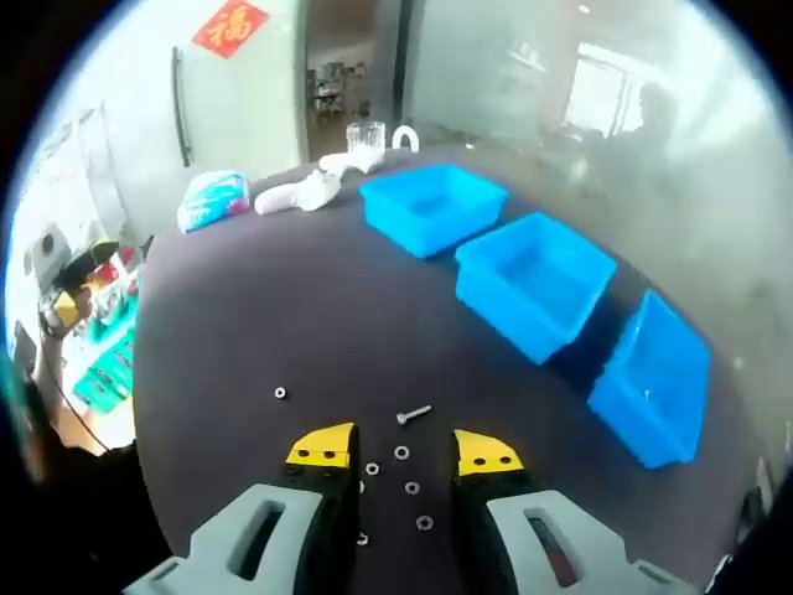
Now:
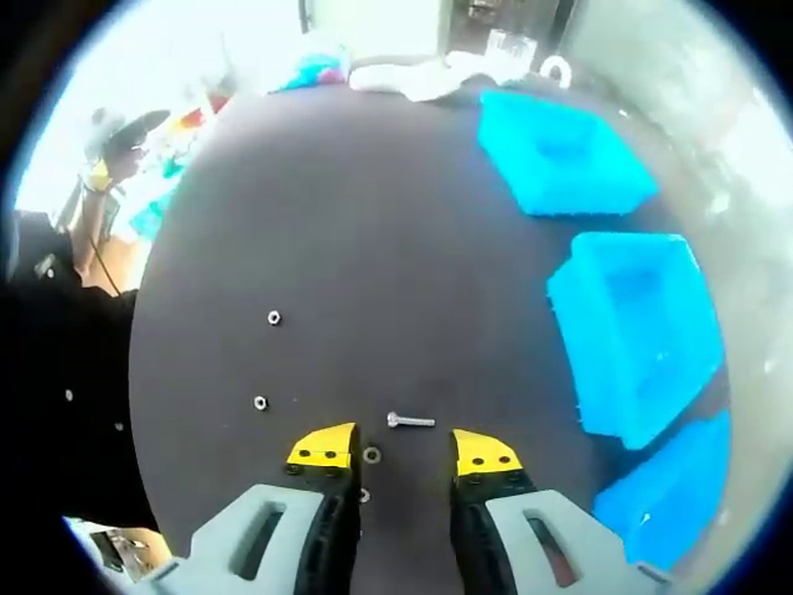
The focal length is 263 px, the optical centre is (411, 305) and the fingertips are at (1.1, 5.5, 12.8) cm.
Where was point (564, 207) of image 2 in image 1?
[445, 242]
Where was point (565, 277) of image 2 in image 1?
[464, 279]
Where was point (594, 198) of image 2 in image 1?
[464, 225]
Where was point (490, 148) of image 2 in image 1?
[378, 225]
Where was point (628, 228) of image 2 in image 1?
[495, 229]
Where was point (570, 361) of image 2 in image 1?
[499, 330]
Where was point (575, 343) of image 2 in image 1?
[494, 316]
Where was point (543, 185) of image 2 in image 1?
[425, 234]
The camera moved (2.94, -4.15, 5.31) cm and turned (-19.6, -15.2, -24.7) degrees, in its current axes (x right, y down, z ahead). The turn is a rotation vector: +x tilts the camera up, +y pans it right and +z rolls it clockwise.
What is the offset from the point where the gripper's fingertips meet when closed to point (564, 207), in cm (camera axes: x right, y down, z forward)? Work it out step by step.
In image 1: (445, 242)
Lens distortion: too large to triangulate
Depth ≈ 17.8 cm
Right of the camera ≈ 12.5 cm
Down from the camera ≈ -8.0 cm
Offset = (right, down, depth) − fingertips = (12.5, -8.0, 17.8) − (1.1, 5.5, 12.8) = (11.4, -13.5, 5.0) cm
Is that point where the fingertips would close? no
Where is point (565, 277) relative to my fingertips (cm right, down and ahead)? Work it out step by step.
In image 1: (464, 279)
Lens distortion: too large to triangulate
Depth ≈ 14.1 cm
Right of the camera ≈ 9.5 cm
Down from the camera ≈ -1.8 cm
Offset = (right, down, depth) − fingertips = (9.5, -1.8, 14.1) − (1.1, 5.5, 12.8) = (8.4, -7.3, 1.3) cm
Is that point where the fingertips would close? no
